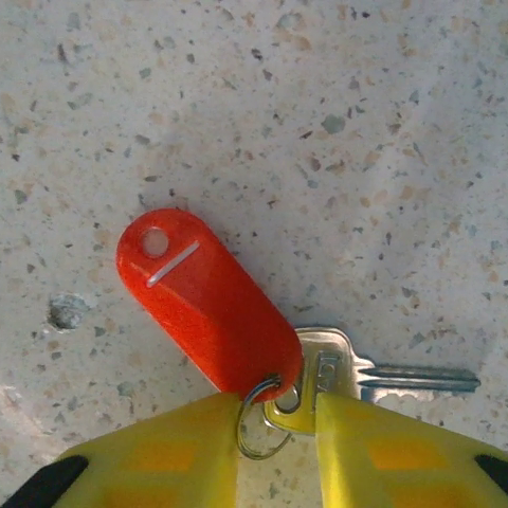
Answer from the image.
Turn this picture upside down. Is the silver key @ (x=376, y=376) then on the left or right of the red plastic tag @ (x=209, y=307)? left
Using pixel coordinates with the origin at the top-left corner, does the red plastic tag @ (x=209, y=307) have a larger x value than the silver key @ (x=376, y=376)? no
